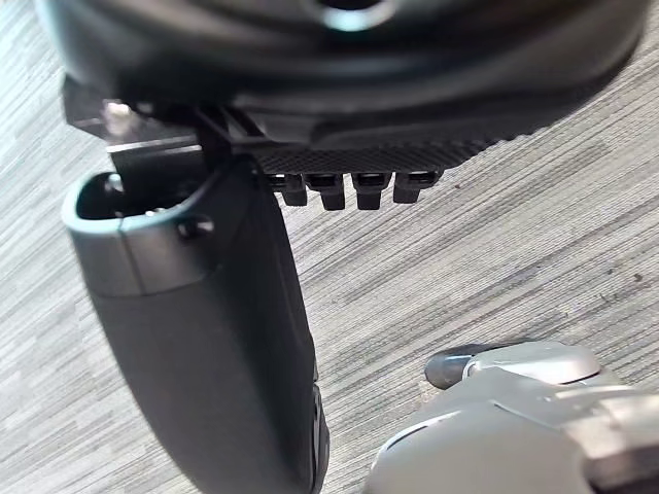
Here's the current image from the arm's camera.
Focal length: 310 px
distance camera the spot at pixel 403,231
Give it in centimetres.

61.0 centimetres, roughly.

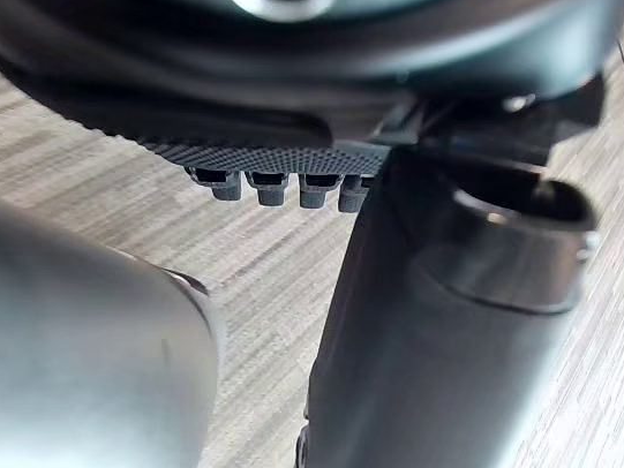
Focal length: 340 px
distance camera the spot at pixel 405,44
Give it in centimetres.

4.1 centimetres, roughly.

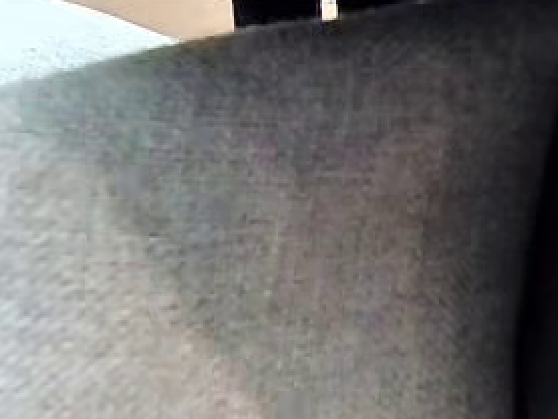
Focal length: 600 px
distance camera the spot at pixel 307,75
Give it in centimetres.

6.7 centimetres, roughly.

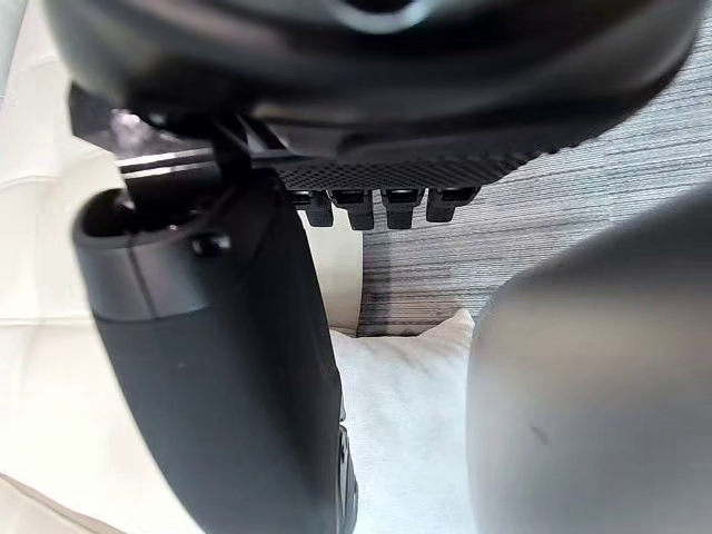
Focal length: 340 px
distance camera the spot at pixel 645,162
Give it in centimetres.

57.7 centimetres, roughly.

